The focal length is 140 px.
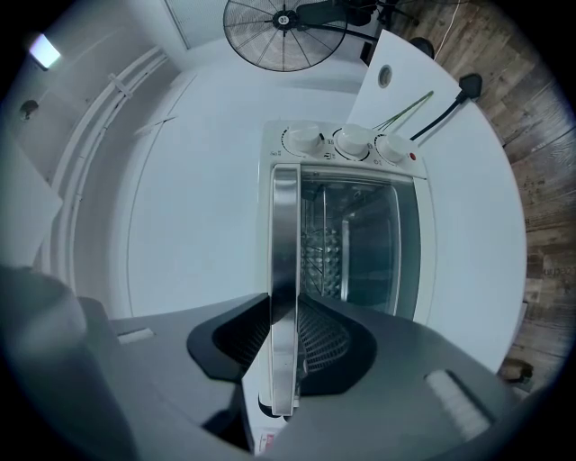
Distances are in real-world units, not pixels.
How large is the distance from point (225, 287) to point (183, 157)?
823mm

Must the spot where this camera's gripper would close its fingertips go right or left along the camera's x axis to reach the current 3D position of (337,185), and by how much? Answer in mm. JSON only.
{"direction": "right", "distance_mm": 74}

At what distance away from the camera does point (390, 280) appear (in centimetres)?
16.4

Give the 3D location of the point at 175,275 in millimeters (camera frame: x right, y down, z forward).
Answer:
(-622, 265, 611)

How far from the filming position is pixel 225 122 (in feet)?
2.31

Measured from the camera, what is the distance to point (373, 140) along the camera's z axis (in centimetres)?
15.0

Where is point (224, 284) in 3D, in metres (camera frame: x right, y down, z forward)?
(-0.310, 0.283, 0.606)

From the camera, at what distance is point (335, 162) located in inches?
5.94

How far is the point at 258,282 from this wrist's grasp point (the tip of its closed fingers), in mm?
42

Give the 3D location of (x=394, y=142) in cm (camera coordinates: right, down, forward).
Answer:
(14.8, -11.8, 14.1)

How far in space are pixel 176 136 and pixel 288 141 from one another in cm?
109.5

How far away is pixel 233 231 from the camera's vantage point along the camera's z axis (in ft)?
2.09

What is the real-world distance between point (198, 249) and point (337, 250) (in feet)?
2.16

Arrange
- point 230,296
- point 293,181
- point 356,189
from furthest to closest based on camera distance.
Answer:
point 230,296 → point 356,189 → point 293,181

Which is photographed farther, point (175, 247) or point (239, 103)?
point (239, 103)

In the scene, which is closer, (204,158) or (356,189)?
(356,189)

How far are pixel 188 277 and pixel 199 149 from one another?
74.8cm

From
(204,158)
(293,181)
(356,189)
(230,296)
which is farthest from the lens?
(204,158)

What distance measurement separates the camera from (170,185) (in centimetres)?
65.6

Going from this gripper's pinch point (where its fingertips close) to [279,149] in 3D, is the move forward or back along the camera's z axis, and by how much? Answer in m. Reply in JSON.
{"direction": "forward", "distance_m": 0.045}

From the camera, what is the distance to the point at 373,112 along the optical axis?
0.28 meters

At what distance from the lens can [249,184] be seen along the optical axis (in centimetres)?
65.6

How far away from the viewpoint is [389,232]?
0.17 metres

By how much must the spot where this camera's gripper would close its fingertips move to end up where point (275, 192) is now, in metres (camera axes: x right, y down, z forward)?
(-0.005, -0.090, 0.034)

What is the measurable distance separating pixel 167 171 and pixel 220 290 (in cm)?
79.6

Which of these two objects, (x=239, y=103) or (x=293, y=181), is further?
(x=239, y=103)

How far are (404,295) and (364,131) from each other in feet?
0.77
